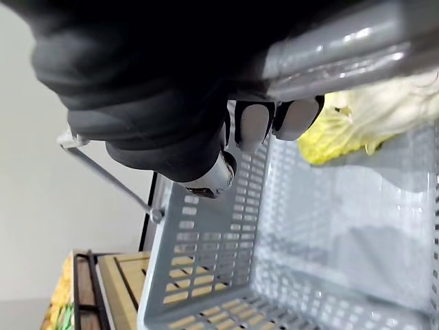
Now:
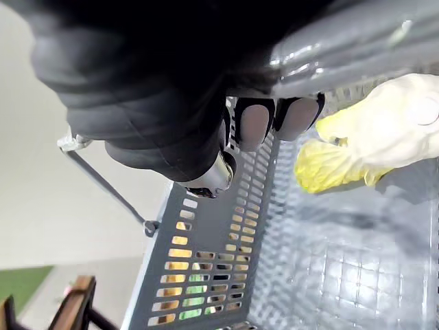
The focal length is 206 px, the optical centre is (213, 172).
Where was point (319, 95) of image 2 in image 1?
on the gripper
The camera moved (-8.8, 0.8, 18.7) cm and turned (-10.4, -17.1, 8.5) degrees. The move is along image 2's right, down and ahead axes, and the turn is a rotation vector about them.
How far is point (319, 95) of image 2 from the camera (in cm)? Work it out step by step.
In image 1: it moves with the camera, so can't triangulate
Depth ≈ 8.6 cm
